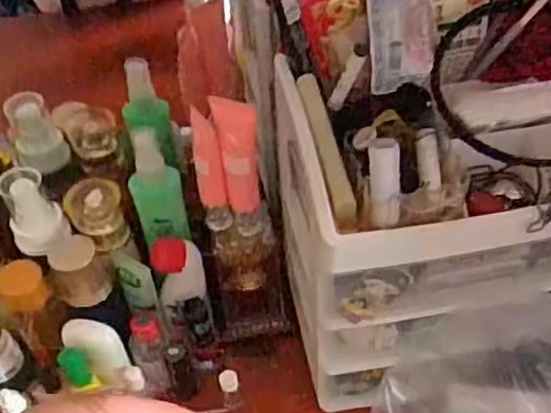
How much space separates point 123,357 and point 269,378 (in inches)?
6.23

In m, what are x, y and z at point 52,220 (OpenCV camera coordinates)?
(-0.179, 0.014, 0.560)

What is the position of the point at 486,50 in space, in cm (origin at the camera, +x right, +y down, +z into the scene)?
(15.7, -11.3, 49.7)

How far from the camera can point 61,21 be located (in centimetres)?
110.4

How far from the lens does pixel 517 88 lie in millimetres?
463

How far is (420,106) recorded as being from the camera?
47.3cm

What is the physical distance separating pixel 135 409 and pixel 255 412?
479 millimetres

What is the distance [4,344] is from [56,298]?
0.208 feet

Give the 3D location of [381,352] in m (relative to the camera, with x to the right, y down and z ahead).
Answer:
(0.087, 0.119, 0.532)

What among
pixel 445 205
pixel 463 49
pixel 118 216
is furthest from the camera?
pixel 118 216

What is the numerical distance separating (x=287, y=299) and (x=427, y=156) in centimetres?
25.6

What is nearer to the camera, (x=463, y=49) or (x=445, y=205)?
(x=445, y=205)

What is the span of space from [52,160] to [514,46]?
1.360ft

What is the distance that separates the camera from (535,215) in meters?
0.446

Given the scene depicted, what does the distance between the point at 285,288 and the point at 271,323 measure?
0.037 m

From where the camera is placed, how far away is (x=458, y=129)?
0.461 m

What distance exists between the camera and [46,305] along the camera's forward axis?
567 mm

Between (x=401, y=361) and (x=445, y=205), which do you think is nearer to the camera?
(x=445, y=205)

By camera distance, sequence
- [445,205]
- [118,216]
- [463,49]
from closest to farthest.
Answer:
[445,205] → [463,49] → [118,216]

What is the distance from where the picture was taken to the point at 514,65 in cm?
48.5

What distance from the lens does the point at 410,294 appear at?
0.492 meters

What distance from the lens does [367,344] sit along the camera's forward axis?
529 millimetres

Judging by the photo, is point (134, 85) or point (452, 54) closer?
point (452, 54)
